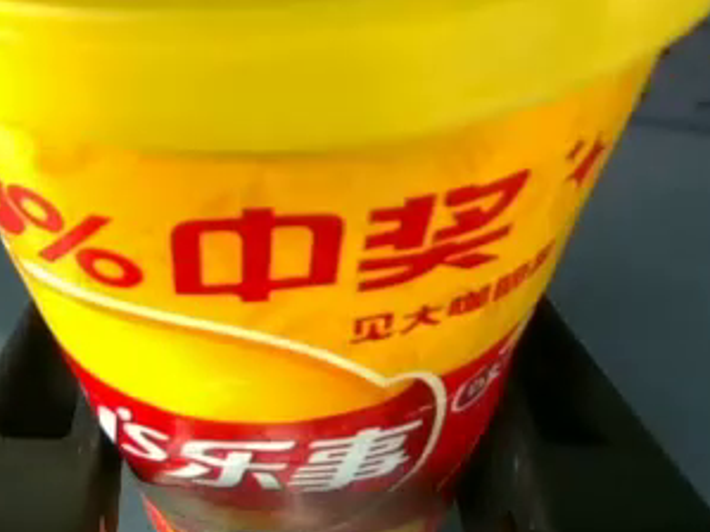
> Can you tell how far the point at 639,324 is from the camera (m)?
0.303
> How far do you reckon the point at 32,86 is from the point at 696,461 (m)?
0.277
> How far apart are the point at 701,155 and the point at 639,324 in real space, point to point (m)?
0.085
> So how far is the point at 682,248 from the point at 642,155 (m)?
0.045
> What distance separates the point at 682,248 from the camera (m)?
0.320
> Nearer to camera: the point at 32,86, or the point at 3,324?
point at 32,86
> Work out which of the point at 642,155 and the point at 696,461 is closer to the camera.
point at 696,461
